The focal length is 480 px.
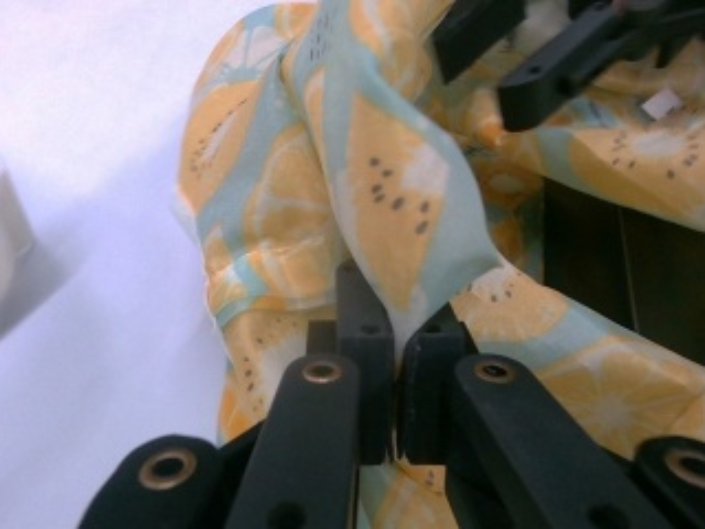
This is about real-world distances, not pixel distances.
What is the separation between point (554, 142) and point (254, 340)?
0.13 meters

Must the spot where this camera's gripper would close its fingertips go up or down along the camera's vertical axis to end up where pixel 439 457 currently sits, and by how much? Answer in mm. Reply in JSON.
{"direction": "down", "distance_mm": 25}

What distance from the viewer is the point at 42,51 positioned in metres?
0.26

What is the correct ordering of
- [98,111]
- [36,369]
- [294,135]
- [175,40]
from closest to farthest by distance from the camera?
[294,135] < [36,369] < [98,111] < [175,40]

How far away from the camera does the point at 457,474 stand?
0.08 metres

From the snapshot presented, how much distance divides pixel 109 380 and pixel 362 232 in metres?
0.12

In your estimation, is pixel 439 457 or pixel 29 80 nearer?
pixel 439 457

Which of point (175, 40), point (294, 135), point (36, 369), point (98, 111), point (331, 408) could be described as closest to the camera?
point (331, 408)

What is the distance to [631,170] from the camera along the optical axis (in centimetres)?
15.6

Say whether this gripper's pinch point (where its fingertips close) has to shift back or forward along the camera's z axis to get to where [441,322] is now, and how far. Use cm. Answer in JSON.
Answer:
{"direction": "back", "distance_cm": 3.0}

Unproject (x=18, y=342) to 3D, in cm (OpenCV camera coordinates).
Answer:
(-11.5, 2.7, 15.9)

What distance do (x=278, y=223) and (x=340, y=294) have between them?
0.04 metres

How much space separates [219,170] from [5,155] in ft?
0.46

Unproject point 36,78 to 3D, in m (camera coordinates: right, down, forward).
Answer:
(-0.168, -0.099, 0.247)

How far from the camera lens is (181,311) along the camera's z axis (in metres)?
0.18

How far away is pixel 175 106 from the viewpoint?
25.6 cm

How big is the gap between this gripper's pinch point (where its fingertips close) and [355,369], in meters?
0.04

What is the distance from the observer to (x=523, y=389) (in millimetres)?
69

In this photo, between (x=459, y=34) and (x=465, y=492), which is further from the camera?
(x=459, y=34)

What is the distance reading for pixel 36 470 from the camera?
13.7 centimetres

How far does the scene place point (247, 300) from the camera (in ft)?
0.37

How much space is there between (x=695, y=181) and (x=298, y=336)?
128mm

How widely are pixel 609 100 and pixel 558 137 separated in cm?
2.4

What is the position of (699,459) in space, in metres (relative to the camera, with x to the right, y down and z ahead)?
(0.042, 0.024, 0.059)

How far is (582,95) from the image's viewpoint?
6.87 inches

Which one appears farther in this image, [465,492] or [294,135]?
[294,135]

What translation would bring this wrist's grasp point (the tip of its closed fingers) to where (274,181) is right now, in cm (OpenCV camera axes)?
(-2.5, -2.8, 0.3)
